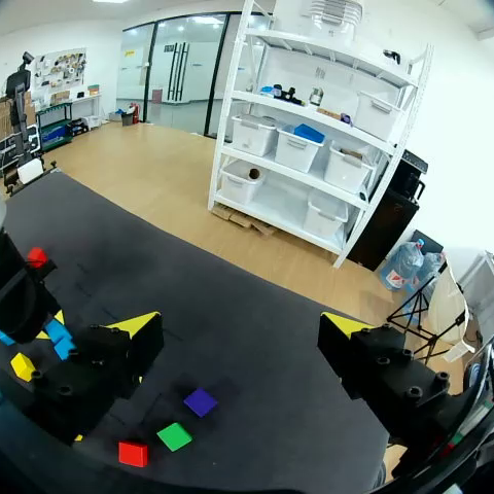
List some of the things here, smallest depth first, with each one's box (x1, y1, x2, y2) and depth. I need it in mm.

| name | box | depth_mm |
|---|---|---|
| yellow block | [322, 312, 372, 339] | 88 |
| purple block | [184, 388, 217, 418] | 205 |
| white plastic bin | [353, 91, 402, 141] | 895 |
| white metal shelf | [233, 91, 395, 155] | 1093 |
| white plastic bin | [324, 142, 376, 193] | 1190 |
| white plastic bin | [275, 127, 324, 173] | 1239 |
| white metal shelf | [222, 145, 368, 210] | 1284 |
| white plastic bin | [232, 115, 277, 156] | 1285 |
| large plastic water bottle | [380, 239, 424, 291] | 1314 |
| white plastic bin | [304, 189, 348, 239] | 1393 |
| white plastic bin | [220, 161, 267, 204] | 1511 |
| white metal shelf | [215, 181, 344, 255] | 1709 |

